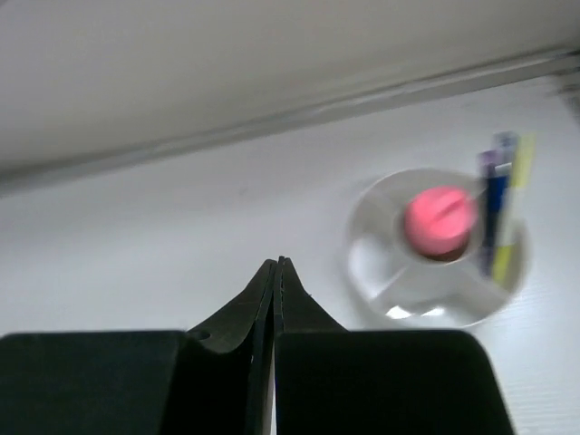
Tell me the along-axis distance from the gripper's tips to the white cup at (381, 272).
About 0.127 metres.

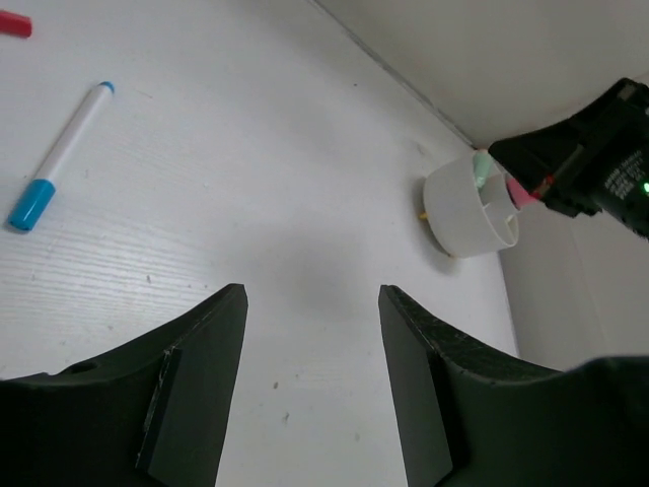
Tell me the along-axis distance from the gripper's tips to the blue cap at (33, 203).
About 0.080 metres.

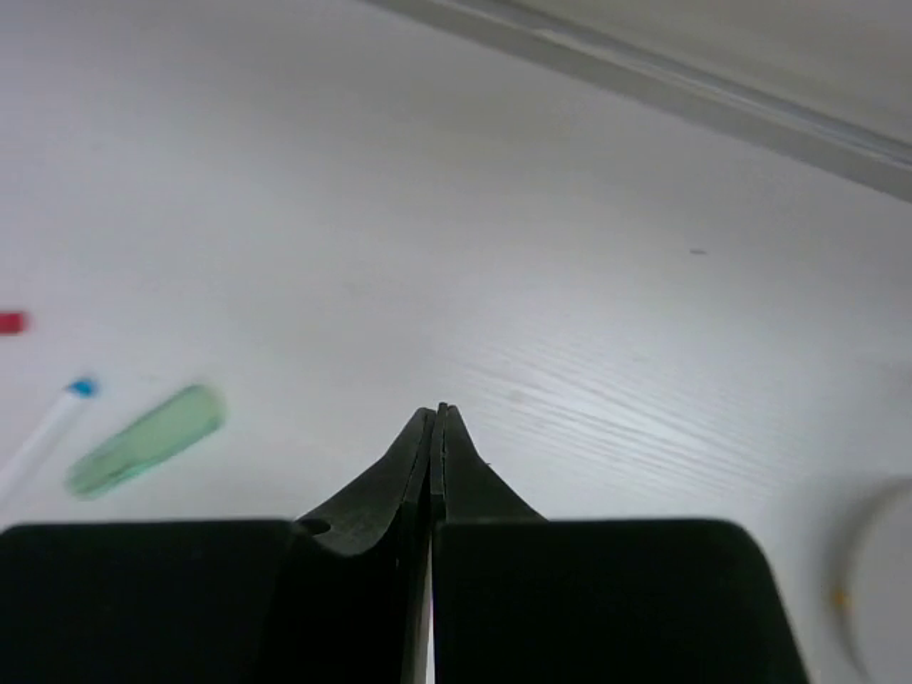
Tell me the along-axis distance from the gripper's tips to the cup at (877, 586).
About 0.015 metres.

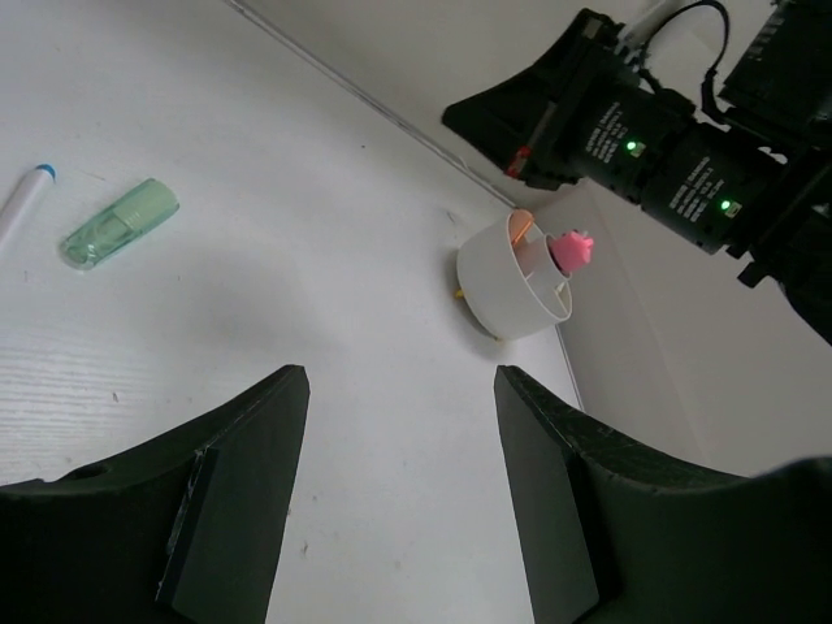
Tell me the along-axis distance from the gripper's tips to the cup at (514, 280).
About 0.314 metres.

